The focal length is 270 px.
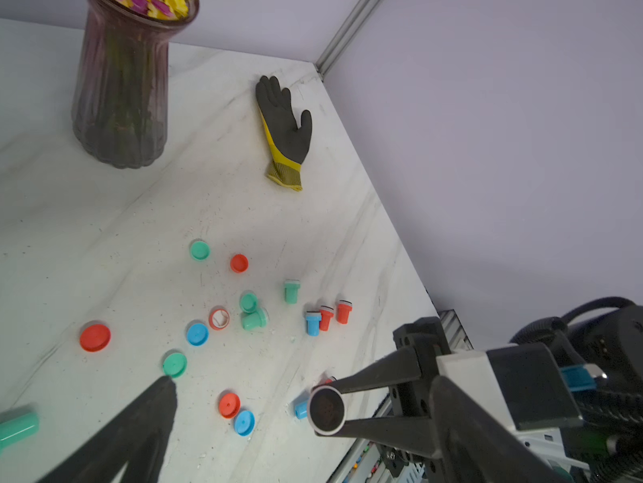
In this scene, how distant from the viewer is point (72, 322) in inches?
10.79

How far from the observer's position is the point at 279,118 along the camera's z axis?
1.761ft

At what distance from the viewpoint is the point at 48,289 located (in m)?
0.269

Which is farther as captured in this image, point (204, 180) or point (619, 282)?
point (619, 282)

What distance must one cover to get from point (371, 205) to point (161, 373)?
0.532m

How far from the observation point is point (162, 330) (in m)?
0.323

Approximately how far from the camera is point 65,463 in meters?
0.058

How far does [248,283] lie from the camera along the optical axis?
412mm

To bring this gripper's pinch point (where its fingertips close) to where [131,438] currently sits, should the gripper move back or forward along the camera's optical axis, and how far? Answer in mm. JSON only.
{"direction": "back", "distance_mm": 25}

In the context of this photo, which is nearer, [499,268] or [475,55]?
[475,55]

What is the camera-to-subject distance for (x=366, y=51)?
0.692 metres

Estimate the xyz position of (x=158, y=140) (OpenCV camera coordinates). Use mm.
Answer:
(-215, -124, 343)

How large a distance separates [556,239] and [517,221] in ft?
0.235

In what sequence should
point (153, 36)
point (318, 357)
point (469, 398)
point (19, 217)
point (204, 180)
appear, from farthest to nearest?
1. point (318, 357)
2. point (204, 180)
3. point (19, 217)
4. point (153, 36)
5. point (469, 398)

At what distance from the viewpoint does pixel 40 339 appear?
255 mm

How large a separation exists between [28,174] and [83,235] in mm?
84

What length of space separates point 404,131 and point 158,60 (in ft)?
1.892

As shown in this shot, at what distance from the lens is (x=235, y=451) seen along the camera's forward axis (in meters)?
0.334

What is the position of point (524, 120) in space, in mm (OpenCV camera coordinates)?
(387, -218, 537)

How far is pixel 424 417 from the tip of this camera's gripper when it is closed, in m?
0.133

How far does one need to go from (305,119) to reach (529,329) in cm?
50.6

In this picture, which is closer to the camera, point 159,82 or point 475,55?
point 159,82

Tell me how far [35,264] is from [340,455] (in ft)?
1.513

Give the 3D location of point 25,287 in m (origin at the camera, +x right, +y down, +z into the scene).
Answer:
(-0.302, 0.044, 0.259)

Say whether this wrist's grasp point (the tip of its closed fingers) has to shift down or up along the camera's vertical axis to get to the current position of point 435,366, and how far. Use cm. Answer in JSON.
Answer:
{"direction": "down", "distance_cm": 3.4}

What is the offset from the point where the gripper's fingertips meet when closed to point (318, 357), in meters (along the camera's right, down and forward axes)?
(-0.001, 0.129, 0.353)

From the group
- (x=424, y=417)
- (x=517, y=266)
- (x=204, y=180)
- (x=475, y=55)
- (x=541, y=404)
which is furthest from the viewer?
(x=517, y=266)
